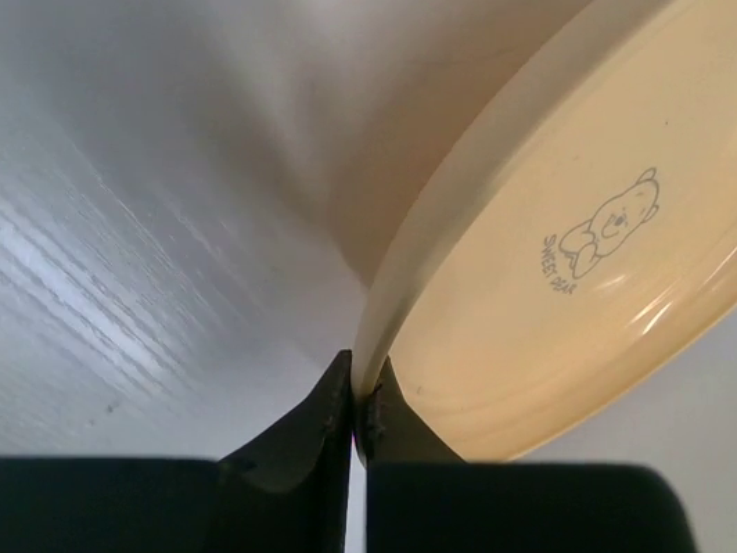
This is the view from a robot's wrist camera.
Between the point at <333, 89> and the point at <143, 397>, the lens is nearest to the point at <333, 89>.
From the point at <662, 251> to the point at <306, 35> it is 14.9 centimetres.
Compared with the point at <306, 35>, the point at <160, 318> is farther from the lens by 2.8 centimetres.
